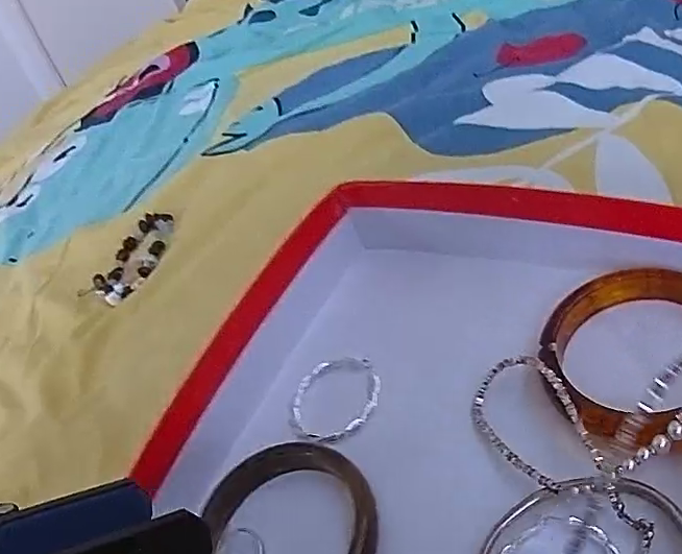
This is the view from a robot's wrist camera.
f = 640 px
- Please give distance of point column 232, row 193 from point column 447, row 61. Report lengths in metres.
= 0.178
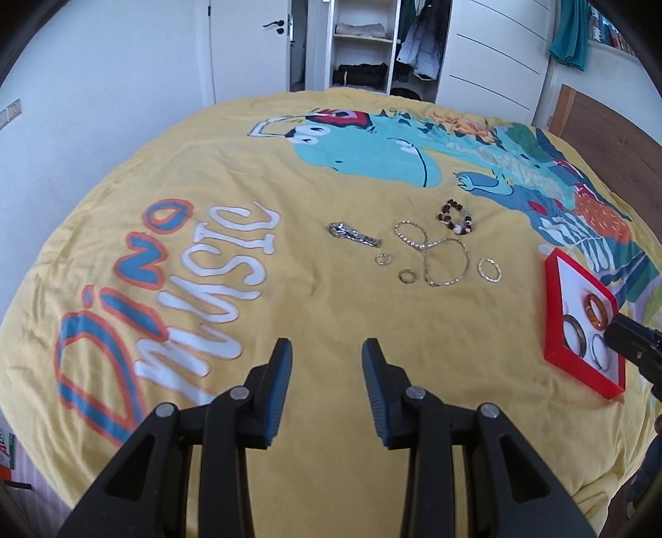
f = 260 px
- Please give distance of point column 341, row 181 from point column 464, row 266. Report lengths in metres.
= 0.242
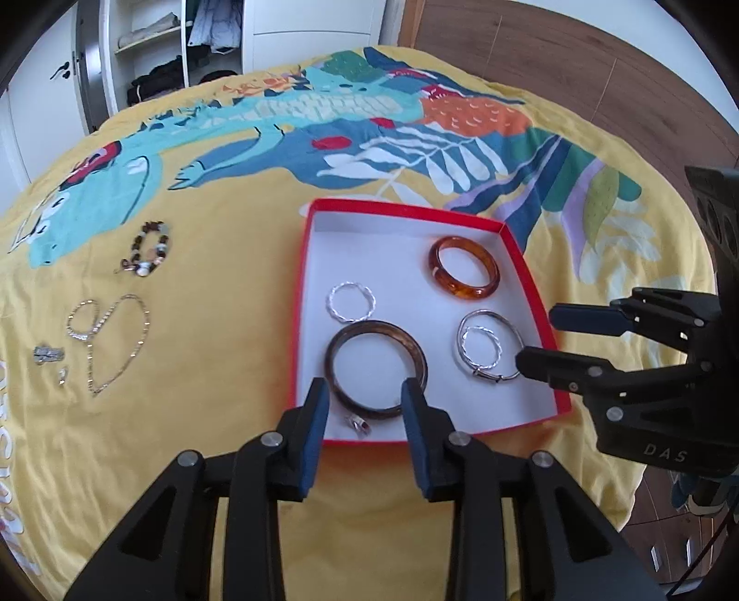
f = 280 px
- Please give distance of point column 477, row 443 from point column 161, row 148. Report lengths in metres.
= 0.622
